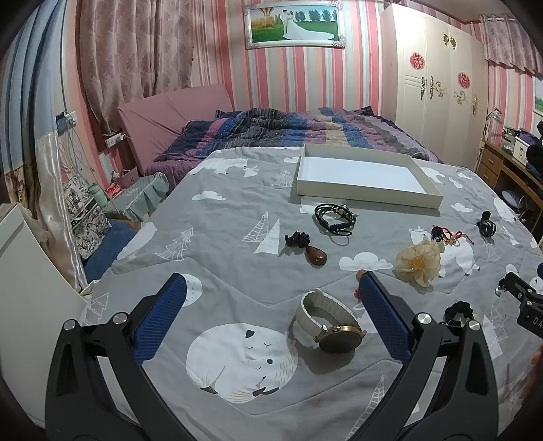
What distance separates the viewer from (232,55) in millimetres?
2330

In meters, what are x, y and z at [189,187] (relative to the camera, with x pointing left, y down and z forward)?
(0.196, -0.070, 0.475)

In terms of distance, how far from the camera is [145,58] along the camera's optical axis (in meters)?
1.115

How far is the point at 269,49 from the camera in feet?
7.296

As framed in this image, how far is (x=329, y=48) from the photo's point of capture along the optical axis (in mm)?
2068

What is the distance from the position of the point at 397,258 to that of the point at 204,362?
0.288 meters

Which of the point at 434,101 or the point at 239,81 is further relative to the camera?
the point at 239,81

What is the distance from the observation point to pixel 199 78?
2.107m

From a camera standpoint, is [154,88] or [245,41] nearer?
[154,88]

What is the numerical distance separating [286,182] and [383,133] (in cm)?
157.6

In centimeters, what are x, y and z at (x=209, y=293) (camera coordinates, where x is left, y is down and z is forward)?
(7.9, 9.8, 24.8)

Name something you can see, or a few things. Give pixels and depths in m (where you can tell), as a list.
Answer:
- white-strapped watch (331, 321): 0.210 m
- brown pendant (314, 256): 0.282 m
- black cord bracelet (334, 217)
- grey bedspread (221, 258): 0.296 m
- striped quilt (305, 129): 1.666 m

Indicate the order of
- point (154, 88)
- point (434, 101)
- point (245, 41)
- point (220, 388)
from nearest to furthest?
point (220, 388)
point (154, 88)
point (434, 101)
point (245, 41)

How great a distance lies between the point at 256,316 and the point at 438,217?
400 mm

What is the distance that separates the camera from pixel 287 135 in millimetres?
1522

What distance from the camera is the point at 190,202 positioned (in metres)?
0.424

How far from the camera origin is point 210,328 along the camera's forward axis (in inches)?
8.20

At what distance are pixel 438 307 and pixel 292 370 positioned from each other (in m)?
0.205
